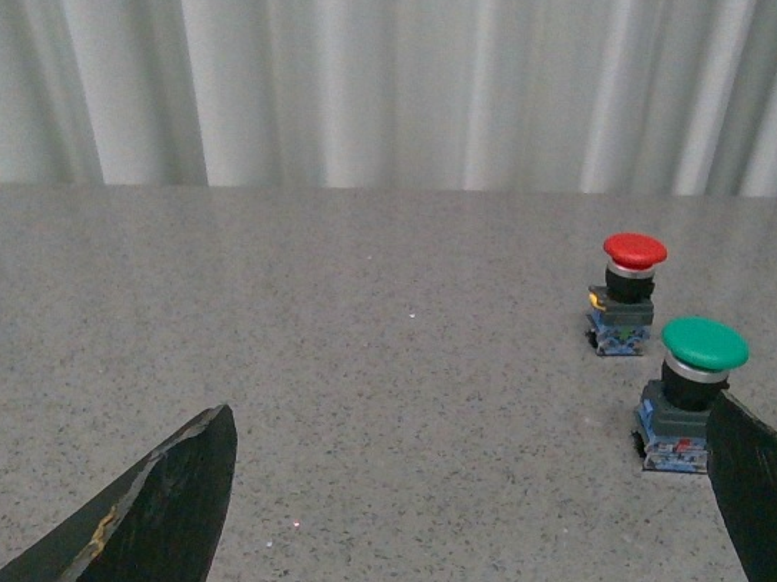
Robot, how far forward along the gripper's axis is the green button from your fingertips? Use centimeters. 13.7 cm.
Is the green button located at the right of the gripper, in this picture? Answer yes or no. Yes.
